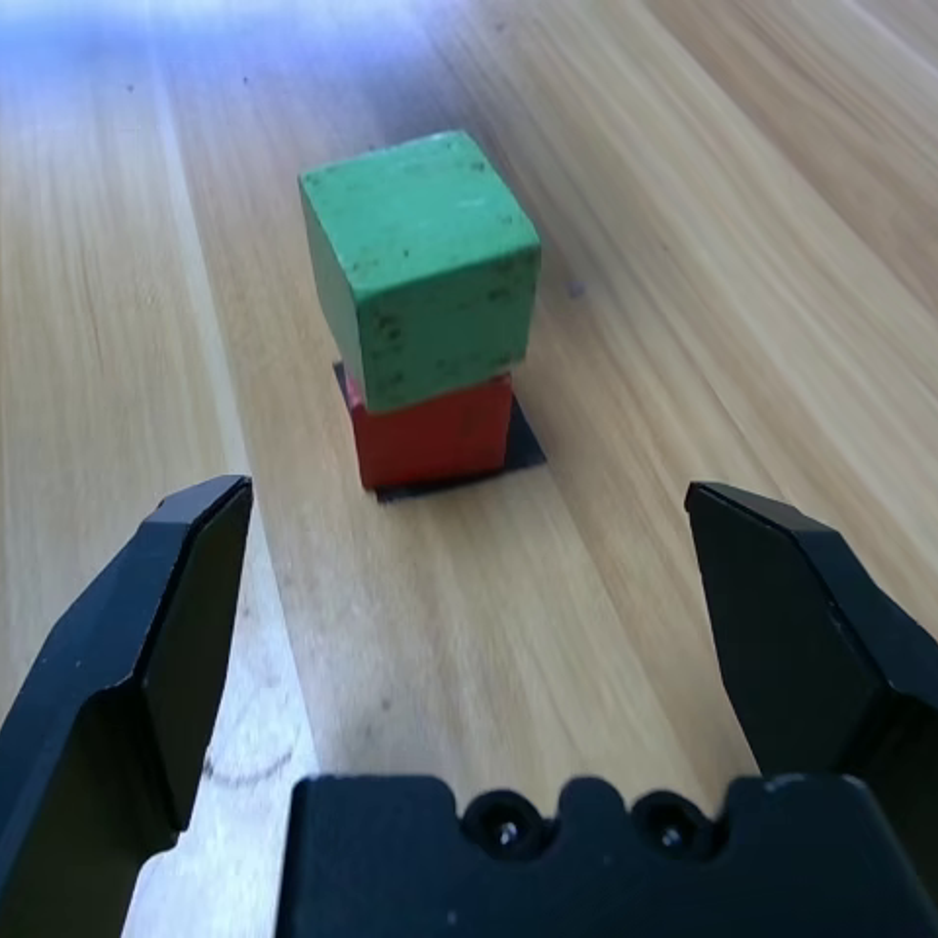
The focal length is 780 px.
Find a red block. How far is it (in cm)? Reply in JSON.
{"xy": [436, 436], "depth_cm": 20.0}
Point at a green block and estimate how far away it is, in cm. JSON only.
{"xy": [421, 274], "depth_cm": 14.8}
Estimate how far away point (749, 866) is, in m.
0.056
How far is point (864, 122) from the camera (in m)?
0.295
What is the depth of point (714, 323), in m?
0.243
